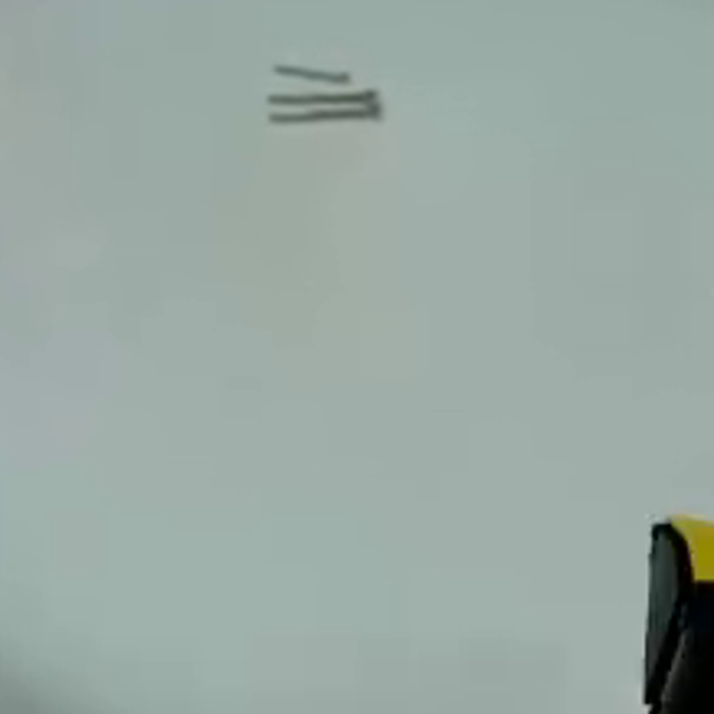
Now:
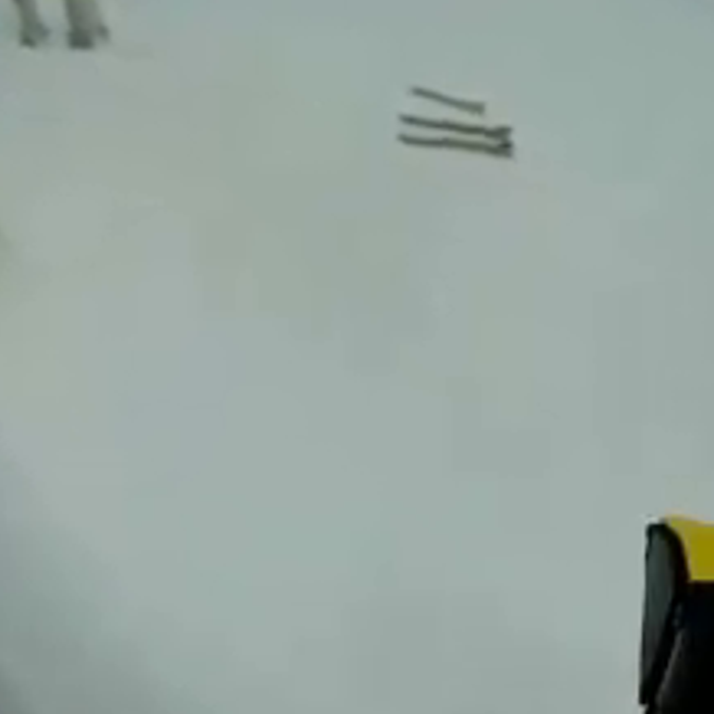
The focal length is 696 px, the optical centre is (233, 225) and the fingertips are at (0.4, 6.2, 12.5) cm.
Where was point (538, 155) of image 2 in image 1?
[410, 111]
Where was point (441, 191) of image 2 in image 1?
[317, 165]
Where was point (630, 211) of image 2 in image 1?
[506, 151]
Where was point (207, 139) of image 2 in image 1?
[86, 153]
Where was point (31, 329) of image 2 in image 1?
out of view
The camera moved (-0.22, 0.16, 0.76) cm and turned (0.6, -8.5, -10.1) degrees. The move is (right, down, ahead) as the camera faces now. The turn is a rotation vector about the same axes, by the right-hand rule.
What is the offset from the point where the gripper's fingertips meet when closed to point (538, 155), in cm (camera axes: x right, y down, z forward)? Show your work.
In image 1: (410, 111)
Lens distortion: too large to triangulate
Depth ≈ 28.8 cm
Right of the camera ≈ 13.6 cm
Down from the camera ≈ -3.1 cm
Offset = (right, down, depth) - fingertips = (13.6, -3.1, 28.8) - (0.4, 6.2, 12.5) = (13.2, -9.3, 16.3) cm
Is that point where the fingertips would close? no
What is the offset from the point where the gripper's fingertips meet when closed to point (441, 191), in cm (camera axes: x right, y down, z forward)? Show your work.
In image 1: (317, 165)
Lens distortion: small
Corrected for the turn = (317, 165) rotated by (-0.6, 8.5, 10.1) degrees = (433, 196)
Parallax in x = 433 - 441 = -8 px, too small to triangulate
Depth ≈ 28.0 cm
Right of the camera ≈ 8.6 cm
Down from the camera ≈ -1.4 cm
Offset = (right, down, depth) - fingertips = (8.6, -1.4, 28.0) - (0.4, 6.2, 12.5) = (8.2, -7.6, 15.5) cm
Is that point where the fingertips would close? no
